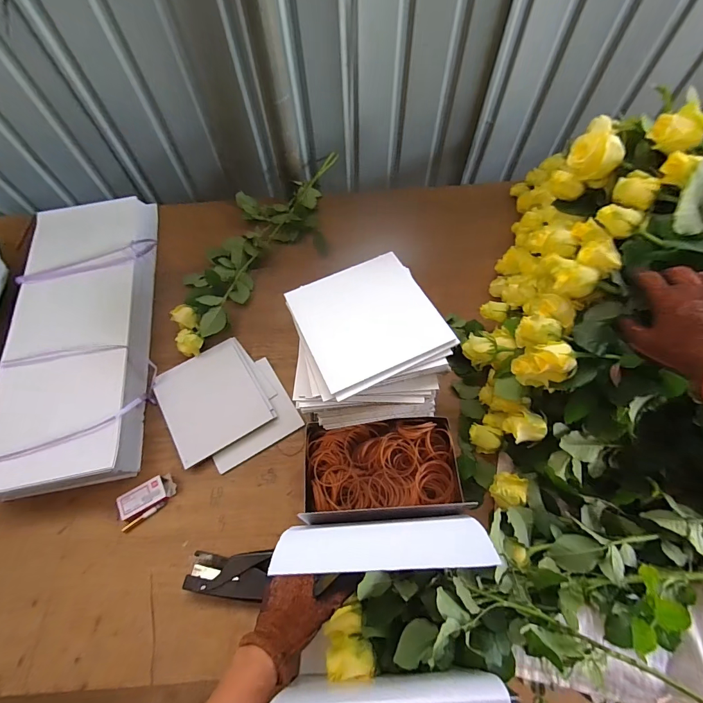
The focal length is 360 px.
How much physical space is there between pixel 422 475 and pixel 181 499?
0.381 metres

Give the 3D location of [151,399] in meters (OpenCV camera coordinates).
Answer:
(-0.361, 0.088, 0.641)

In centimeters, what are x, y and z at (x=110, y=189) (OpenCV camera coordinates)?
(-67.1, -44.6, 100.4)

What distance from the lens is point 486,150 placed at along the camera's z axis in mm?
1008

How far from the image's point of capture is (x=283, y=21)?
72.8 cm

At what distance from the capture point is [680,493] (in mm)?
516

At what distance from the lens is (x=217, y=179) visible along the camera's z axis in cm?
98.3

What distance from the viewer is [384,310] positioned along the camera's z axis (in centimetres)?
44.1

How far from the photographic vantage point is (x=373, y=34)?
0.757 m

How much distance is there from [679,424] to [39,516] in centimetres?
96.0

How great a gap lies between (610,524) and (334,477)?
1.221 ft

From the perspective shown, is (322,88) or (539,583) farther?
(322,88)

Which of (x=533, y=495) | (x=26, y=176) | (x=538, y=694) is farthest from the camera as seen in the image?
(x=538, y=694)

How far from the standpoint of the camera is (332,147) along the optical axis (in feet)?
3.135

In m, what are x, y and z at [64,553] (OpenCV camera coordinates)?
(-0.436, 0.308, 0.530)

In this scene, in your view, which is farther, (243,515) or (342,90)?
(342,90)

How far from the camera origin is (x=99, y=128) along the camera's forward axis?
857mm

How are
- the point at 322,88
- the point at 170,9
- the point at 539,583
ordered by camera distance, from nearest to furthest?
the point at 539,583 < the point at 170,9 < the point at 322,88

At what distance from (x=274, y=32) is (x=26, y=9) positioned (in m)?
0.454

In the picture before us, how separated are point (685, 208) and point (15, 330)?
100.8 centimetres

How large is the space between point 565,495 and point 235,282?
689 millimetres

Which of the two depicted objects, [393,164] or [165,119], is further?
[393,164]

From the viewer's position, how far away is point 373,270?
468 millimetres
